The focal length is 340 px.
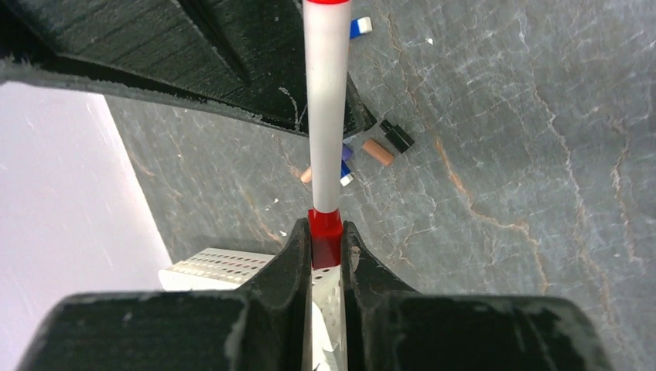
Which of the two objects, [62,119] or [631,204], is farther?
[62,119]

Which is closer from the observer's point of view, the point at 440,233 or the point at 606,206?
the point at 606,206

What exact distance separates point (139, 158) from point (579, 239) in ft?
1.998

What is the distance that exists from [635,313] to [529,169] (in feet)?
0.460

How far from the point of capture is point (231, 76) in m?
0.083

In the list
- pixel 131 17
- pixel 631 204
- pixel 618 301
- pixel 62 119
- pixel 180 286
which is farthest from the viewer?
pixel 62 119

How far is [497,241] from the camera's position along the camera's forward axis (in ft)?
0.973

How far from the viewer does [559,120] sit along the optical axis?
240mm

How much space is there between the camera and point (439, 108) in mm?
281

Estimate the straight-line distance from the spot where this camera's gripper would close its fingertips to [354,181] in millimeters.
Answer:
206

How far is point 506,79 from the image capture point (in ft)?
0.814

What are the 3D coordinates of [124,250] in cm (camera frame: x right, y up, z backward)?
(-37.4, -11.6, -59.5)

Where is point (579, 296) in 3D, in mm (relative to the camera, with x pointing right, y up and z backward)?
(207, -92, -277)

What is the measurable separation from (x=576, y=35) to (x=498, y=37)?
0.047m

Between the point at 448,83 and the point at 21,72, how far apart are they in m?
0.263

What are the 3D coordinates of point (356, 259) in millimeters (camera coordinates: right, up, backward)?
(7, -21, -97)

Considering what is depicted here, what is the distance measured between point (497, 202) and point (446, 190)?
4.3 centimetres

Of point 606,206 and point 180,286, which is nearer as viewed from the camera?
point 606,206

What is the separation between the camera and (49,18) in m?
0.069

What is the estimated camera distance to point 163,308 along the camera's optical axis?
3.3cm

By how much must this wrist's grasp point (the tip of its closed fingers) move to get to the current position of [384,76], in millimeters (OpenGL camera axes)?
(47, 116, -146)

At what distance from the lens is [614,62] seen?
21.4 cm

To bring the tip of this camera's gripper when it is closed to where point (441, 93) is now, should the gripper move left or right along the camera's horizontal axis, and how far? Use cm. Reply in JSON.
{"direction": "right", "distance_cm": 9.1}

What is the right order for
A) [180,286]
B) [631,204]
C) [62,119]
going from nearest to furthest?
1. [631,204]
2. [180,286]
3. [62,119]

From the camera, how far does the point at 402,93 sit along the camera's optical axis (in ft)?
0.956

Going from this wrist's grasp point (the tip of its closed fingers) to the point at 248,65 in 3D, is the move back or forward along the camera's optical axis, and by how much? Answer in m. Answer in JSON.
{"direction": "back", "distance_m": 0.066}

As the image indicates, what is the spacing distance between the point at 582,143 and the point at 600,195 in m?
0.043
